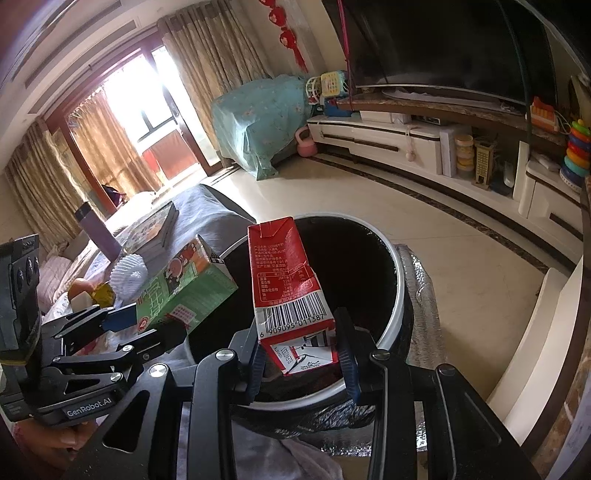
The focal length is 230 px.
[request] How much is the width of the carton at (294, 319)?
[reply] Something like 0.030 m.
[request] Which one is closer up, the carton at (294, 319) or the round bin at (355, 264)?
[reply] The carton is closer to the camera.
